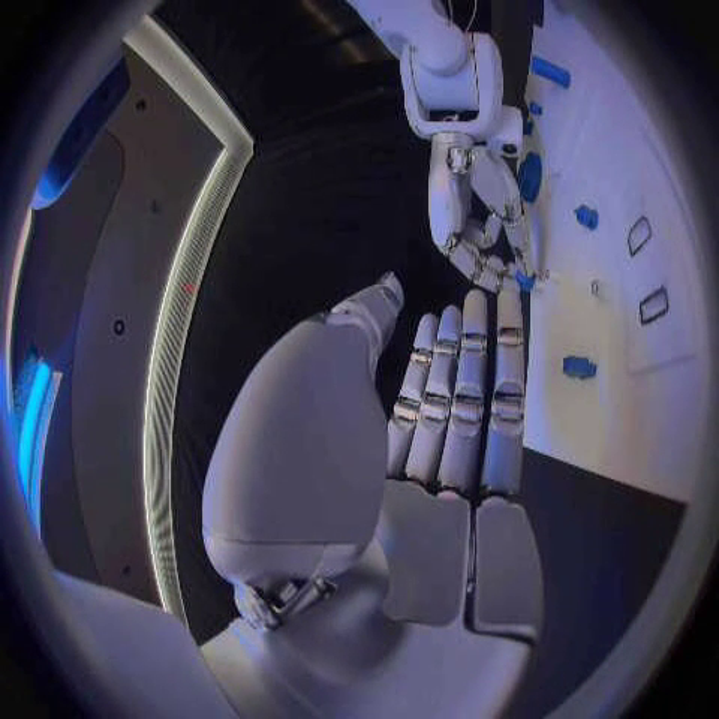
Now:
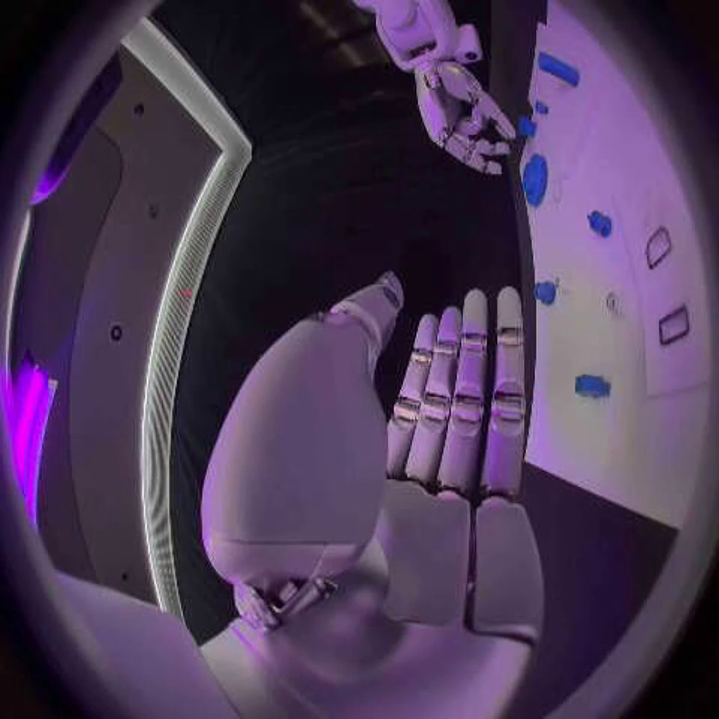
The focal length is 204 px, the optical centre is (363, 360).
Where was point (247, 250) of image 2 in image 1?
[249, 247]
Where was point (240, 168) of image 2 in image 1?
[241, 164]
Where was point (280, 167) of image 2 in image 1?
[281, 164]
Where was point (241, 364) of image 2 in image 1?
[243, 359]
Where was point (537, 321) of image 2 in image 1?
[530, 312]
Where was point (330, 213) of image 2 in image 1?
[330, 210]
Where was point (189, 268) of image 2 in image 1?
[190, 265]
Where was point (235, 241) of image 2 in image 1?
[237, 238]
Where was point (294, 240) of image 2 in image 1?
[295, 236]
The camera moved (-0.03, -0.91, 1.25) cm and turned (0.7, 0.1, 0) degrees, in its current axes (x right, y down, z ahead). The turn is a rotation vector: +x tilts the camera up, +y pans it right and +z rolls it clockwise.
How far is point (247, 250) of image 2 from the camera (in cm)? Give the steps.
Same point in image 1: (249, 247)
Lens distortion: too large to triangulate
Depth ≈ 88.3 cm
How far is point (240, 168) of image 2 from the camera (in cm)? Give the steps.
Same point in image 1: (241, 164)
Lens distortion: too large to triangulate
Depth ≈ 115.8 cm
